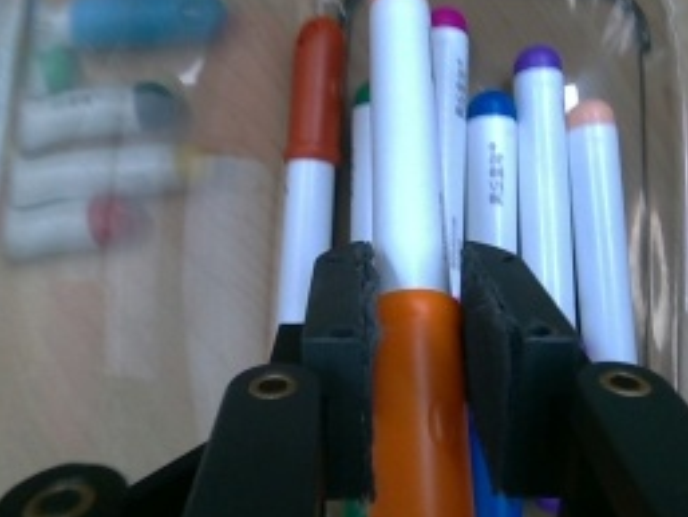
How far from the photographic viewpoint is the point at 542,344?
0.074 metres

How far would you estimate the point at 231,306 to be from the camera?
7.25 inches

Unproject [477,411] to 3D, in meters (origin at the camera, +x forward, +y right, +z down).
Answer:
(0.089, 0.021, 0.023)

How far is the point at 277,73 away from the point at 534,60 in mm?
82

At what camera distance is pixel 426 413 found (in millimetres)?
92

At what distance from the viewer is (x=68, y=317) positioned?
0.185m

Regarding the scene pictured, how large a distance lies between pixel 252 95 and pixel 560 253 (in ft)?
0.359

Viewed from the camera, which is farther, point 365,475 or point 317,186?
point 317,186

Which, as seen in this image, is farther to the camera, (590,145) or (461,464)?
(590,145)

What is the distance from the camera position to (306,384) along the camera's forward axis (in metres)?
0.071

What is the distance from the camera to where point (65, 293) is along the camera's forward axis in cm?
18.6

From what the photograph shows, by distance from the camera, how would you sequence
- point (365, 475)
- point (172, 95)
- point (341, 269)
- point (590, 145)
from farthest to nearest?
point (172, 95)
point (590, 145)
point (341, 269)
point (365, 475)

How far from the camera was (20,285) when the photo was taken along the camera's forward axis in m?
0.187

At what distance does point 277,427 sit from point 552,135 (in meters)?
0.135

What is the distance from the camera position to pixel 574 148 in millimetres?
168

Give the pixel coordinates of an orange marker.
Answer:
[413, 290]

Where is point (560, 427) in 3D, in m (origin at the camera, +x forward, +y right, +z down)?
(0.077, 0.029, 0.023)

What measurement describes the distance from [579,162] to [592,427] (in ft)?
0.390
